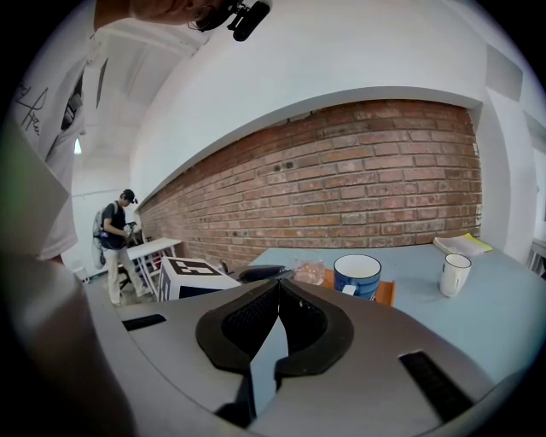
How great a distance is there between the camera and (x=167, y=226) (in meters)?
1.47

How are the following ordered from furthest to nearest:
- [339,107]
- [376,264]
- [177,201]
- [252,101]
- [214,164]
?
[177,201] → [214,164] → [252,101] → [339,107] → [376,264]

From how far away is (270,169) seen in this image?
2.199ft

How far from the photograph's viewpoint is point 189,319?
0.04 m

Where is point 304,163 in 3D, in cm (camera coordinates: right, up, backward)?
(12.5, 26.6, -59.0)

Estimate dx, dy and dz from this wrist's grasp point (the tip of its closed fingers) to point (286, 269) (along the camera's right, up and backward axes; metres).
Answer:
(0.022, -0.042, -0.125)

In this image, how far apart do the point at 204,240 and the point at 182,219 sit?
429mm

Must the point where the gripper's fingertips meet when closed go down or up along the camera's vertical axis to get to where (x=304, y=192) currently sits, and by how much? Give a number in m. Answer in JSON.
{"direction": "up", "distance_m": 0.181}

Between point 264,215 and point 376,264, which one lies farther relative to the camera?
point 264,215

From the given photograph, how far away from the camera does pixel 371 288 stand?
155 mm

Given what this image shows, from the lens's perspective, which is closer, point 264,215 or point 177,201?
point 264,215

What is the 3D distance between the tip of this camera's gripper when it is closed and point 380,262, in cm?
51.4

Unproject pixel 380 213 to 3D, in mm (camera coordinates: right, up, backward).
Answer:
(450, 21, -487)

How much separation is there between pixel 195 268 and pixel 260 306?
0.308 ft

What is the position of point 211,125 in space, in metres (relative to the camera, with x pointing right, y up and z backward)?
(-0.400, 0.558, -0.620)

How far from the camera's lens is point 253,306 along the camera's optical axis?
0.226 feet

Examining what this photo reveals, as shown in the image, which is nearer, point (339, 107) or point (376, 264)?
point (376, 264)

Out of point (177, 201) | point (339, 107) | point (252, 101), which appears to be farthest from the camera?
point (177, 201)

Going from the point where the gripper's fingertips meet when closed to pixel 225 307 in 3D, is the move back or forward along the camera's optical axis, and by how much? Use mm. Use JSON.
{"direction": "back", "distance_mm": 48}

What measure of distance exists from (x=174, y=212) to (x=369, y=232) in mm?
1805

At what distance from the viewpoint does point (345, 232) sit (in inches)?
22.42

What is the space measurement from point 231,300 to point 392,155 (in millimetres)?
700

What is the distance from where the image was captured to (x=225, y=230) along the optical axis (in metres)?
0.92

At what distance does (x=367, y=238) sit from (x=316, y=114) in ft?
2.08

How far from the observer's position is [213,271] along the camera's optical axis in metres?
0.13

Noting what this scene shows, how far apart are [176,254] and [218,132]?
1741 mm

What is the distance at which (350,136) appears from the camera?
47.4cm
